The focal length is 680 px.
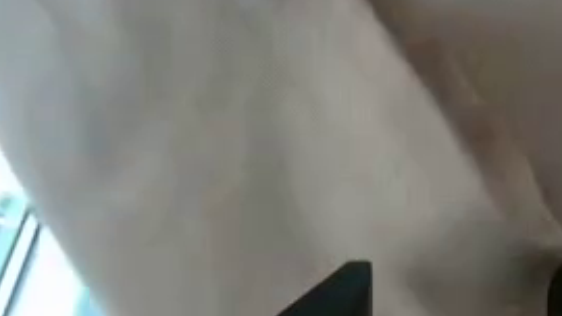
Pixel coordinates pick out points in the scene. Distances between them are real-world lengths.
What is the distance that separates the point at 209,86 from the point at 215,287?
3.6cm

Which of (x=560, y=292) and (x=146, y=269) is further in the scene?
(x=146, y=269)

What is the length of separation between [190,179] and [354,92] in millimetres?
34

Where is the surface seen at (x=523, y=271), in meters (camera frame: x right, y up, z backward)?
(0.039, -0.018, -0.103)

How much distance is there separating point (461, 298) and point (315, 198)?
1.18 inches

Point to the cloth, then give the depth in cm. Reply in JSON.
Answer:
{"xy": [456, 277], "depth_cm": 10.6}

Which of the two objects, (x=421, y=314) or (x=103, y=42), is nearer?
(x=421, y=314)

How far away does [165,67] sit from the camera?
0.420ft

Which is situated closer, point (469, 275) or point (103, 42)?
point (469, 275)

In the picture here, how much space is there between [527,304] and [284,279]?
0.137 feet

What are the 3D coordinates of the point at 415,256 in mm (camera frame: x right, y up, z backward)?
(22, -16, -108)

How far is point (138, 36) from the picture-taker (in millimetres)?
130

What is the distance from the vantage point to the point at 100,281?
12.7cm

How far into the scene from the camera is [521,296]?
0.105m

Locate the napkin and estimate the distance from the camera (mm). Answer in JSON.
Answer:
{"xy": [157, 100], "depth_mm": 128}

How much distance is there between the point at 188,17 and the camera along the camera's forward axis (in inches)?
5.00

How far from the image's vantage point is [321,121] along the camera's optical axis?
116 mm

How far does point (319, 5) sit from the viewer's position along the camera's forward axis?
0.381ft

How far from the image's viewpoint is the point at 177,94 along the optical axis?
0.416 ft
